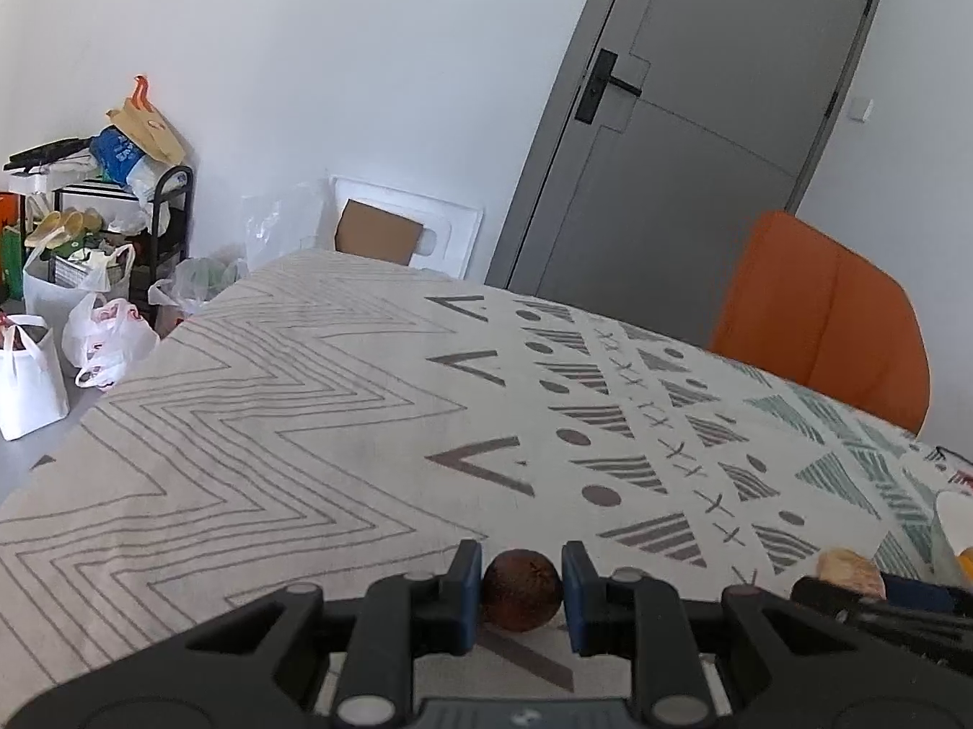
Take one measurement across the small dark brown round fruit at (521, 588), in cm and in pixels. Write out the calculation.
Physical span ≈ 2.2 cm
Edges: (521, 549), (521, 632)
Span in pixels = 632 - 549 = 83 px
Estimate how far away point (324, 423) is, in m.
0.21
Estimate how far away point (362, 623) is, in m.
0.08
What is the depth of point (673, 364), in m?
0.40
